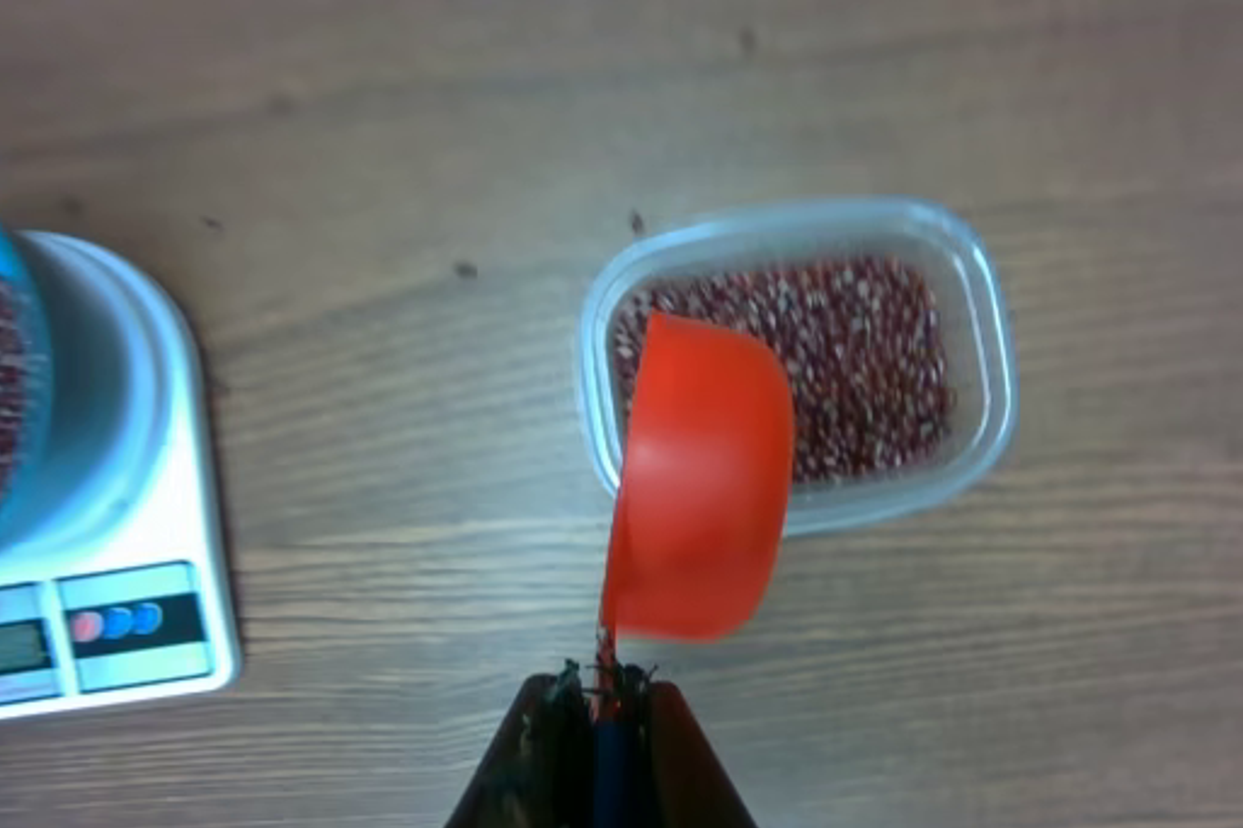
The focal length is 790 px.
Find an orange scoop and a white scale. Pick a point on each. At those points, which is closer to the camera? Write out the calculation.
Orange scoop: at (711, 424), depth ≈ 12.9 cm
White scale: at (81, 621), depth ≈ 35.7 cm
Compare the depths: 12.9 < 35.7
Closer: orange scoop
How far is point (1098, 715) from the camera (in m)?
0.353
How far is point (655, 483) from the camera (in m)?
0.126
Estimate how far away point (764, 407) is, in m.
0.134
